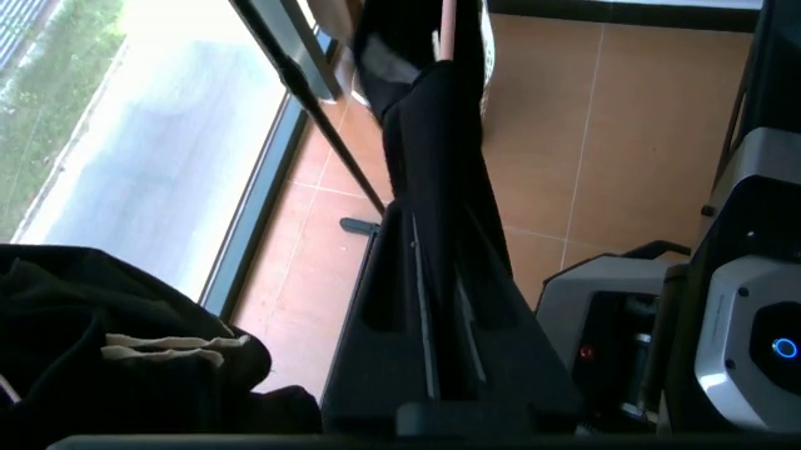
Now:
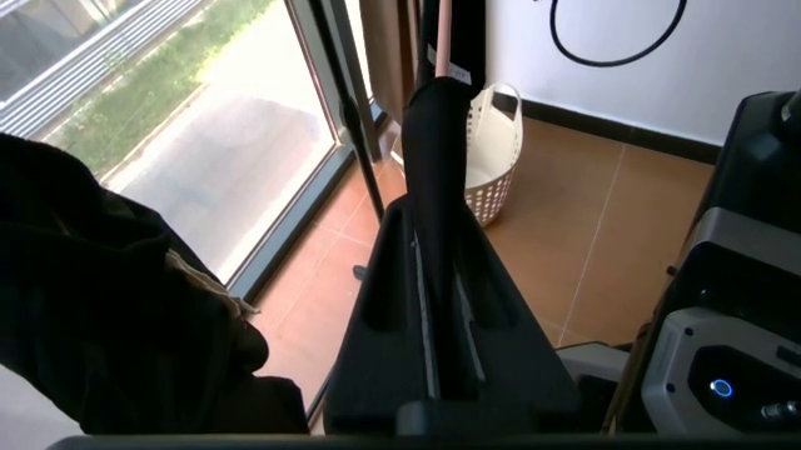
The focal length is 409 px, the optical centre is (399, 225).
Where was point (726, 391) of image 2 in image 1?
[790, 352]
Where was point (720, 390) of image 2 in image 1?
[783, 351]
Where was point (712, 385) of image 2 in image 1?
[774, 346]
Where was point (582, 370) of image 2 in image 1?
[593, 287]
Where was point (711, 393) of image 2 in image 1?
[773, 355]
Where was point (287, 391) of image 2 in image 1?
[297, 404]
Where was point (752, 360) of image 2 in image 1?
out of view
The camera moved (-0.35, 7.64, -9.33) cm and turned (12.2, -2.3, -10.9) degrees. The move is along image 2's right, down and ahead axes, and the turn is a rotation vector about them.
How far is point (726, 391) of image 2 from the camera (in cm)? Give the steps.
In image 1: (790, 352)
Lens distortion: small
Corrected for the turn = (790, 352) rotated by (-12.2, 2.3, 10.9) degrees = (828, 553)
Shift in y = 553 - 391 = 162 px
Pixels from centre = 553 - 225 = 328 px
Depth = (focal length * move down - pixels from centre * move ahead) / shift = (409 * 7.64 - 328 * (-9.33)) / 162 = (3124.76 - (-3060.24)) / 162 = 6185 / 162 = 38.2 cm
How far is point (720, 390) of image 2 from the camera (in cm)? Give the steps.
In image 1: (783, 351)
Lens distortion: small
Corrected for the turn = (783, 351) rotated by (-12.2, 2.3, 10.9) degrees = (820, 550)
Shift in y = 550 - 390 = 160 px
Pixels from centre = 550 - 225 = 325 px
Depth = (focal length * move down - pixels from centre * move ahead) / shift = (409 * 7.64 - 325 * (-9.33)) / 160 = (3124.76 - (-3032.25)) / 160 = 6157.01 / 160 = 38.5 cm
